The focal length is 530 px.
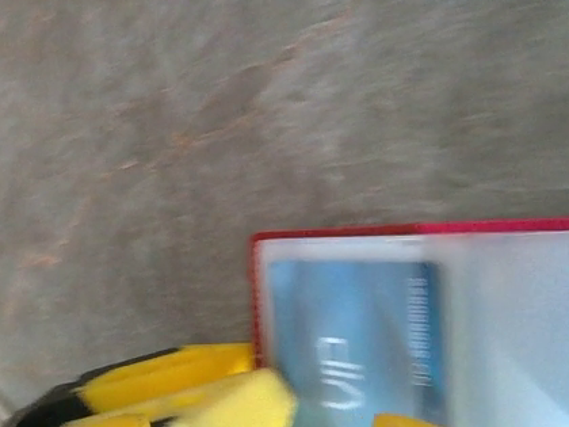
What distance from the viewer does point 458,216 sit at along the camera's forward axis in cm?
13.3

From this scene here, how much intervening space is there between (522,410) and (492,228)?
0.04 metres

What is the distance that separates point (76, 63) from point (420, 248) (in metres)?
0.23

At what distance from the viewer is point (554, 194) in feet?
0.39

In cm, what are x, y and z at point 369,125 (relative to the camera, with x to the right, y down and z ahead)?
(2.4, -2.5, 15.2)

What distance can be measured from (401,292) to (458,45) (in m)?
0.06

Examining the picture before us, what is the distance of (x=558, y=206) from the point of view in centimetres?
11.7

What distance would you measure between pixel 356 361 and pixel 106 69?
7.63 inches

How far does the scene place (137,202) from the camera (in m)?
0.24

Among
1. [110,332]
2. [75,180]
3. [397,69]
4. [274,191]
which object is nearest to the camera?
[397,69]

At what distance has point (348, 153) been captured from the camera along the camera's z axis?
0.16 metres

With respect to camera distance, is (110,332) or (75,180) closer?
(110,332)

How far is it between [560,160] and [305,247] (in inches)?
2.68

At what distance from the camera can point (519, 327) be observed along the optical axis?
4.48 inches

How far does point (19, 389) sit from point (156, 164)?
0.837 feet

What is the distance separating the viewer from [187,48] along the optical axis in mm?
211

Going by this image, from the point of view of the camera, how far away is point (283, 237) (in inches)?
6.29

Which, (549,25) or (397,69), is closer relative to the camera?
(549,25)

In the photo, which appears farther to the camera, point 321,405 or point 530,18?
point 321,405

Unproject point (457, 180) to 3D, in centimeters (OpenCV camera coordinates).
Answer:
(4.3, -0.8, 13.4)

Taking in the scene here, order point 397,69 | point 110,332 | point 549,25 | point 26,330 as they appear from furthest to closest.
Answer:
1. point 26,330
2. point 110,332
3. point 397,69
4. point 549,25

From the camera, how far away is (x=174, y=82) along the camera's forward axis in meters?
0.22

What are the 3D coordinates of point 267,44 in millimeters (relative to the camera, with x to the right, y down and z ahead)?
(-6, -56, 179)
